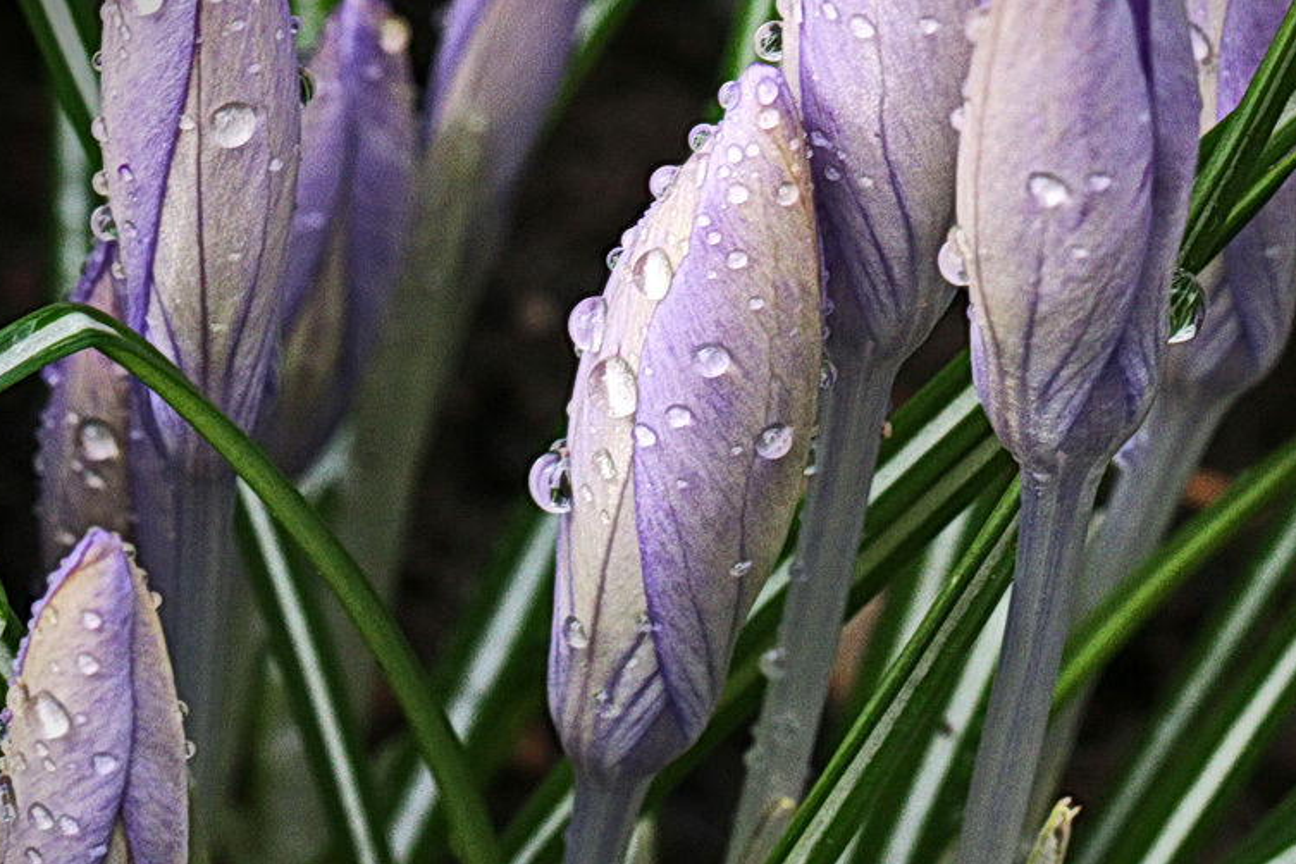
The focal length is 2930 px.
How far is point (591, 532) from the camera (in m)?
0.150
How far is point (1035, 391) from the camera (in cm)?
14.4
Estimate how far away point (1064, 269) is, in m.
0.140
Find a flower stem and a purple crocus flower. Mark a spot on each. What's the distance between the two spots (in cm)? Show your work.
Flower stem: pixel (811, 604), depth ≈ 16.2 cm
Purple crocus flower: pixel (685, 438), depth ≈ 14.4 cm
Gap in the image plane ≈ 1.1 cm
Depth gap = 16.2 − 14.4 = 1.8 cm
Distance = √(gap in the image plane² + depth gap²) = √(1.1² + 1.8²) = 2.1 cm
